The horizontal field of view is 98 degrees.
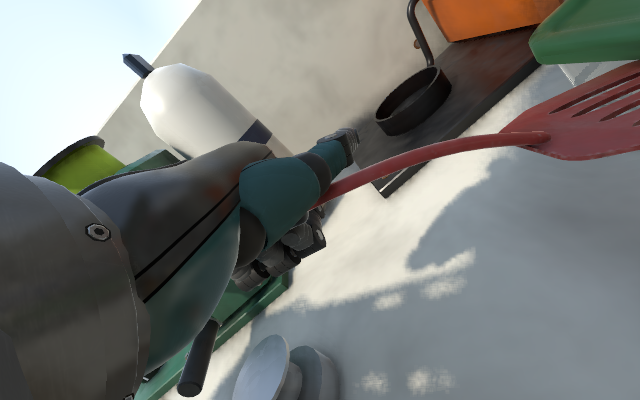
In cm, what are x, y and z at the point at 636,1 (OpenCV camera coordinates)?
(18.7, -11.8, 16.6)

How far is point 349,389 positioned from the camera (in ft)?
0.681

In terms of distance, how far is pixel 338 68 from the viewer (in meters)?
0.525

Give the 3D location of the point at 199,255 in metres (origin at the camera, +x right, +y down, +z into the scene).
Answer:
(-0.028, 0.013, 0.064)

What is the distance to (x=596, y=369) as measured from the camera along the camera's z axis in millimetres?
126

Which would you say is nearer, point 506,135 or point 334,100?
point 506,135

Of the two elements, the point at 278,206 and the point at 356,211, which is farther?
the point at 356,211

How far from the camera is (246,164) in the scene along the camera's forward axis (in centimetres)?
10.5

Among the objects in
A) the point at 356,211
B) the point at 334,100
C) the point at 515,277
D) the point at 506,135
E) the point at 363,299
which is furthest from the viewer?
the point at 334,100

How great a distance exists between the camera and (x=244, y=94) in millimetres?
525

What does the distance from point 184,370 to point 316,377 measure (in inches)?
6.23

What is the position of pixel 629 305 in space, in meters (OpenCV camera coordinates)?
(0.146, 0.050, 0.132)

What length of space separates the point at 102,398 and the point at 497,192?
0.858 feet

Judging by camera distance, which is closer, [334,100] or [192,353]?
[192,353]

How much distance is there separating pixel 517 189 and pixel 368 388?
0.186m

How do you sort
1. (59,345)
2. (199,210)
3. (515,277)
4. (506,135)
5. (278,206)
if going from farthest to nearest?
1. (515,277)
2. (506,135)
3. (278,206)
4. (199,210)
5. (59,345)

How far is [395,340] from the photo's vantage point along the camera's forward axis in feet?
0.679

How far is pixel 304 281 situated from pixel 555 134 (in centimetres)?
29.0

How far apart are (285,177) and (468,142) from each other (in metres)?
0.082

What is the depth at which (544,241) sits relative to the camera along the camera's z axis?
0.584 ft

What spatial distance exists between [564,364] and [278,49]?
21.34 inches

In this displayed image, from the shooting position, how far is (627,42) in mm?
152

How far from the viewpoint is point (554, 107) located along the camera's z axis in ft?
0.494
